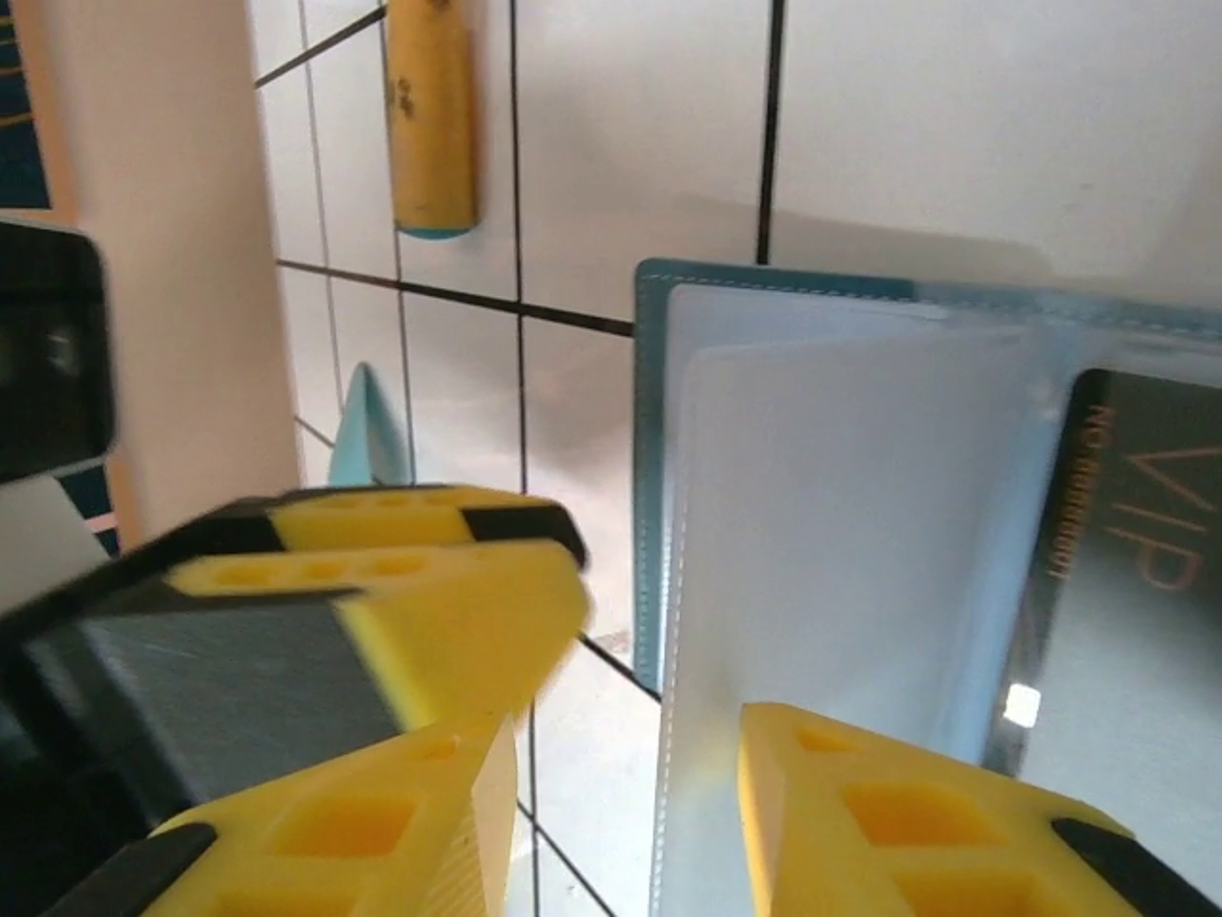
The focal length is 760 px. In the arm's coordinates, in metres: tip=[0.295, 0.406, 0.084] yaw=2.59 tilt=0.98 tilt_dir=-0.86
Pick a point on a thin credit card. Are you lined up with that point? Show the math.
Thin credit card: at (1121, 597)
Where the gripper would land if it went straight down: (952, 608)
Offset right in the image ≈ 0.031 m
Offset up in the image ≈ 0.015 m
Image right, in the arm's axes = (cos(yaw), sin(yaw)) = (cos(2.59), sin(2.59)) = (-0.852, 0.524)
Image up, in the arm's axes = (-sin(yaw), cos(yaw)) = (-0.524, -0.852)
Move = offset right * image right + offset up * image up = 0.031 * (-0.852, 0.524) + 0.015 * (-0.524, -0.852) = (-0.034, 0.003) m
Target = tip + move = (0.295, 0.406) + (-0.034, 0.003) = (0.261, 0.409) m
Distance to move = sqrt((-0.034)^2 + 0.003^2) = 0.034 m
Lined up (within 0.02 m)? 0.034 >= 0.02, so no
